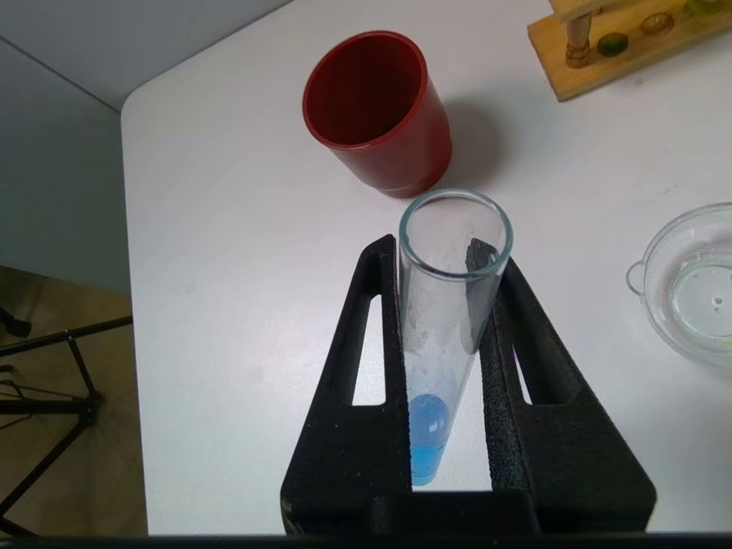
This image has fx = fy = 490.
checking depth order, the spot at (476, 85) or the spot at (51, 428) nearer the camera?

Closer: the spot at (476, 85)

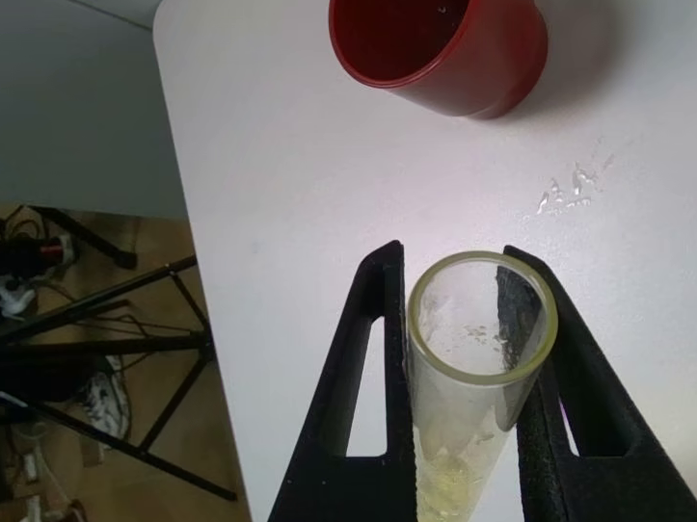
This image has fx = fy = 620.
checking depth order, the spot at (150, 507) or the spot at (108, 27) nearer the camera?

Closer: the spot at (108, 27)

